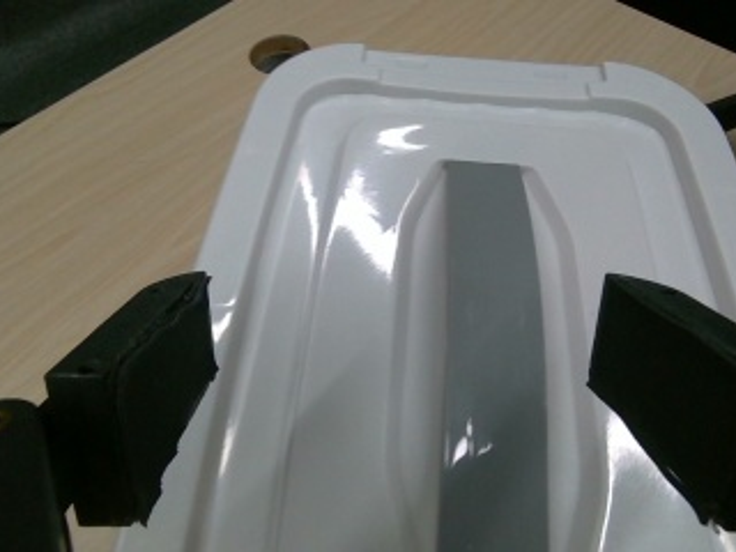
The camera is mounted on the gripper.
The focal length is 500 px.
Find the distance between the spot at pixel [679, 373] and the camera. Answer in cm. Roughly 7.7 cm.
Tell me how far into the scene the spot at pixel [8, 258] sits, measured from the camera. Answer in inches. 11.9 in.
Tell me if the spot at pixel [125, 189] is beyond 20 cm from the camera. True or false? true
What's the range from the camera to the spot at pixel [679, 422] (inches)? That's 3.0 in.
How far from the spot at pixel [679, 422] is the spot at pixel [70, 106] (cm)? Around 42.5 cm, point to point.
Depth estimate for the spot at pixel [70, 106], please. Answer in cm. Estimated at 36.8 cm.
